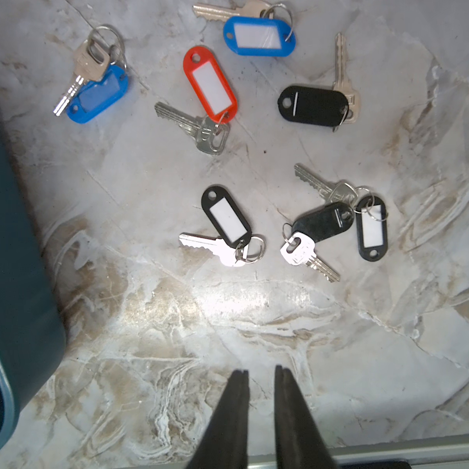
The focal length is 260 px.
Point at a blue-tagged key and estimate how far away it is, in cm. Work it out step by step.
Location: (102, 93)
Edge pixels: (69, 117), (125, 73)
Size in pixels = sqrt((125 - 69)^2 + (117 - 73)^2) = 71 px
Actual size ≈ 4.8 cm
Distance = focal length * actual size / size in pixels = 260 * 4.8 / 71 = 17.6 cm
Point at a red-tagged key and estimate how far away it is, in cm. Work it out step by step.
Location: (201, 67)
Edge pixels: (195, 92), (224, 77)
Size in pixels = sqrt((224 - 195)^2 + (92 - 77)^2) = 33 px
Actual size ≈ 2.2 cm
Distance = focal length * actual size / size in pixels = 260 * 2.2 / 33 = 17.3 cm
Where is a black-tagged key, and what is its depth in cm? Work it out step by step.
Location: (308, 104)
Edge pixels: (278, 101), (347, 110)
Size in pixels = sqrt((347 - 278)^2 + (110 - 101)^2) = 70 px
Actual size ≈ 4.8 cm
Distance = focal length * actual size / size in pixels = 260 * 4.8 / 70 = 17.8 cm
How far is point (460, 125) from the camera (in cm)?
19.1
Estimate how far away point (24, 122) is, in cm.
18.3
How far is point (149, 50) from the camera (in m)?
0.175
